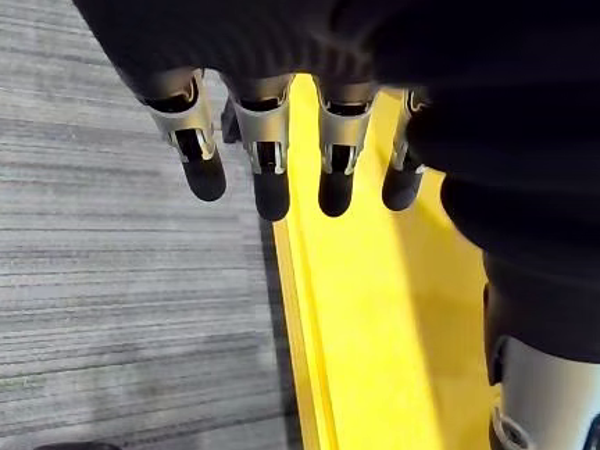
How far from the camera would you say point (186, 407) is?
572 millimetres

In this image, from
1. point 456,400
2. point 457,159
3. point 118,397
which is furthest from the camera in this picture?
point 118,397

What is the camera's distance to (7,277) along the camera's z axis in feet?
1.919

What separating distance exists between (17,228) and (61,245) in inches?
2.19

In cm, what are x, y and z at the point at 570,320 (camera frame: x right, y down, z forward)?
(5.7, 2.0, 8.1)

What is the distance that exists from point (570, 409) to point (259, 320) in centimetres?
55.8

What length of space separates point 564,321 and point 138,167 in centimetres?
67.1

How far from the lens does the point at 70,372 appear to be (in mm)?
559

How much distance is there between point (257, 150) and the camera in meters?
0.161

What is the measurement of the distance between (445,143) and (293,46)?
3.2cm

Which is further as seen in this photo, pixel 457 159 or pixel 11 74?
pixel 11 74

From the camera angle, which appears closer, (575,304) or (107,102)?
(575,304)

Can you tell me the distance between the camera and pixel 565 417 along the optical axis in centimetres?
11.3

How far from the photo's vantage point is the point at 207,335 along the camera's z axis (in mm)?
612

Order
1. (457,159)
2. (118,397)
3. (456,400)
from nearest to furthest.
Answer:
(457,159), (456,400), (118,397)

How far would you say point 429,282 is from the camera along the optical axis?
476 millimetres

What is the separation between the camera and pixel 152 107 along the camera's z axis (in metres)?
0.137

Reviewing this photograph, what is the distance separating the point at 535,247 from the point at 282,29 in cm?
5.5

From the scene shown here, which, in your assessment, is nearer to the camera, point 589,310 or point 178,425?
point 589,310

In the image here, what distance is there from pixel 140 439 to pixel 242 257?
279mm

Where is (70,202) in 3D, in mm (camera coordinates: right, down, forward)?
(-315, -28, 639)

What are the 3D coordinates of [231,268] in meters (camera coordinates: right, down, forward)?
(-0.103, 0.069, 0.656)

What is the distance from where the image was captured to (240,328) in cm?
62.7
